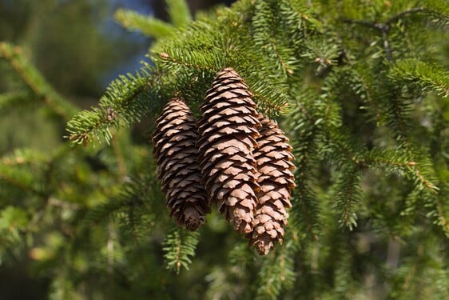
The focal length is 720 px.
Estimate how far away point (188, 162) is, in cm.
54.0
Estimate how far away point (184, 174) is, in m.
0.536
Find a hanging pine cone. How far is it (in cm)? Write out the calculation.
Position in the image: (230, 148)
Opposite edges: (224, 70), (238, 231)
Span in the image = √((238 - 224)² + (231 - 70)²) = 162 px
True span ≈ 11.7 cm
Depth = focal length × true span / span in the image = 720 × 11.7 / 162 = 52.0 cm
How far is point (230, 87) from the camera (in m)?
0.526
